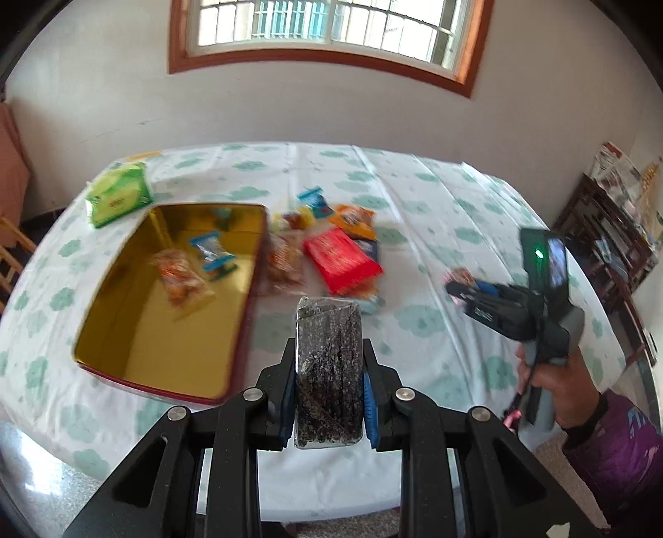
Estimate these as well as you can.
**Question:** Taking depth into account, what's the distance between point (491,376) and the tin @ (165,364)?
**Answer:** 14.0 in.

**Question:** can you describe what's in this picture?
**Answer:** a black gripper holds a clear-wrapped dark snack over a table with a gold tray and colorful packets, while a person's hand on the right holds another gripper device.

**Question:** Pick the nearer of point (394,196) and point (381,125).
**Answer:** Point (394,196).

**Question:** Is point (397,314) out past 5 in from the camera?
**Answer:** Yes.

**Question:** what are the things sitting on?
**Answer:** a table with a patterned white and green tablecloth

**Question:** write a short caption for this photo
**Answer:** a gripper holding a wrapped snack above a table of treats.

**Question:** From this vantage point, how far off is the tin @ (165,364)?
**Answer:** 8.2 in.

